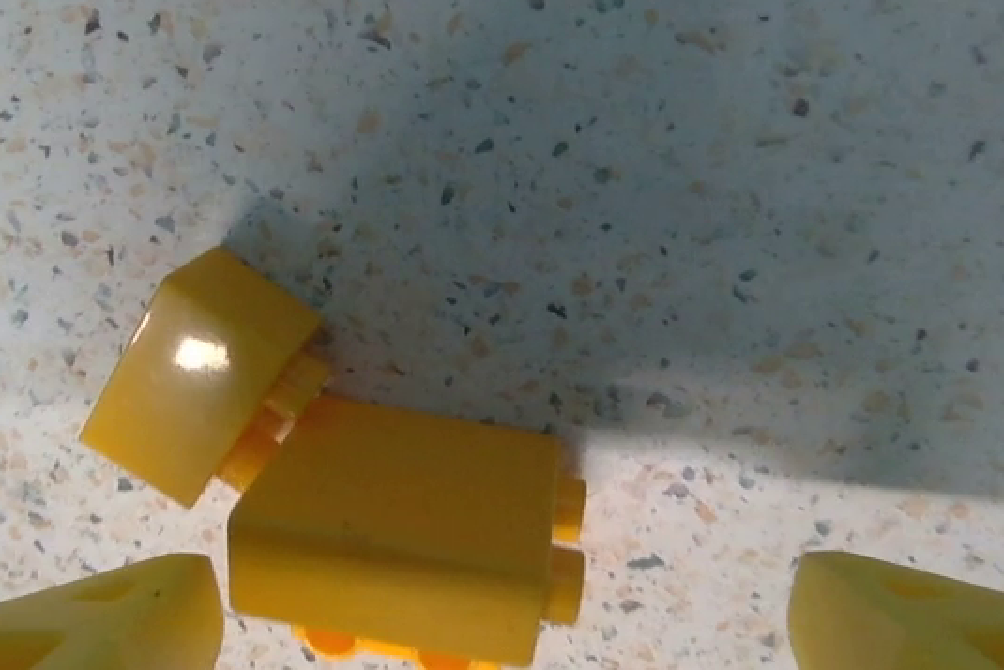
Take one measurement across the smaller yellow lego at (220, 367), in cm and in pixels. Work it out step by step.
Physical span ≈ 3.3 cm
Edge pixels: (149, 480), (274, 284)
Span in the image = √((274 - 149)² + (480 - 284)²) = 232 px
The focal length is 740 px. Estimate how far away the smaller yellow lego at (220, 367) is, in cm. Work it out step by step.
Depth = focal length × physical span / span in the image = 740 × 3.3 / 232 = 10.5 cm
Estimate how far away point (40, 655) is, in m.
0.070
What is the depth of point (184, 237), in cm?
10.8
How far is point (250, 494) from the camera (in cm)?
9.0
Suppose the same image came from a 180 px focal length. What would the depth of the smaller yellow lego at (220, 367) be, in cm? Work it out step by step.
Depth = focal length × physical span / span in the image = 180 × 3.3 / 232 = 2.6 cm
